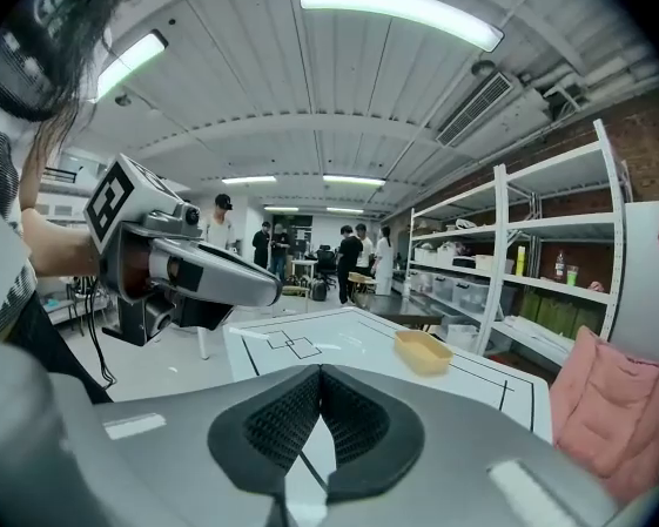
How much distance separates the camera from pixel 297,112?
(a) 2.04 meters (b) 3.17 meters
a

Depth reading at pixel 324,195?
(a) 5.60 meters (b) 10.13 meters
a

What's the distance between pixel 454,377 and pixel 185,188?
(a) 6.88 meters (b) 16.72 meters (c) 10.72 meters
a

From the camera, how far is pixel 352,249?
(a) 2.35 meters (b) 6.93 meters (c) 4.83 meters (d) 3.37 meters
d

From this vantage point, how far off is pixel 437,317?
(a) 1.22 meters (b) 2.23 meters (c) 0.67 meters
a

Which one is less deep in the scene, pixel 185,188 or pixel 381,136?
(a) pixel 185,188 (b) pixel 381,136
b

